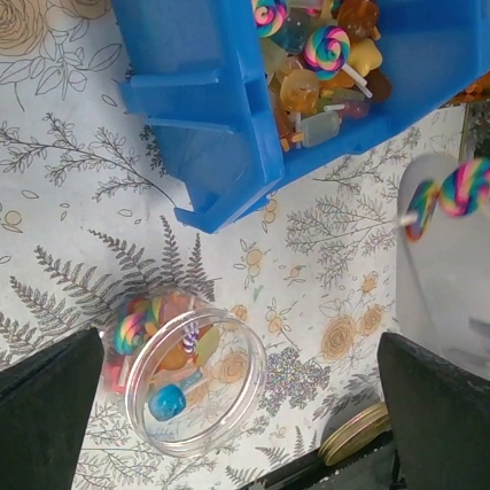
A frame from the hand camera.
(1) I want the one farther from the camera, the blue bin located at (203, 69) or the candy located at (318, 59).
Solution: candy
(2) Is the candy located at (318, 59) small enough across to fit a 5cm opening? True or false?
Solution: true
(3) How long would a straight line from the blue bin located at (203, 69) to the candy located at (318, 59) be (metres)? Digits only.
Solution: 0.105
